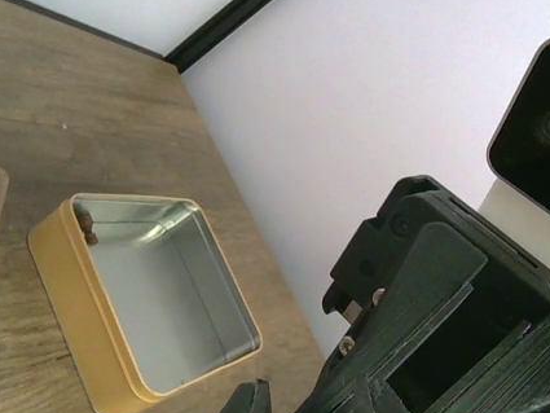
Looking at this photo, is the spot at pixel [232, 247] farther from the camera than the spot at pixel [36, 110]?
Yes.

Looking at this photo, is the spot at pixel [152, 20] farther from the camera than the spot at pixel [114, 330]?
Yes.

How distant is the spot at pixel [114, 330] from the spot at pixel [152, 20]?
0.564 m.

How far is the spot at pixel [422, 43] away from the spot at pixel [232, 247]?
0.411 m.

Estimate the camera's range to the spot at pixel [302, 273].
0.823 m.

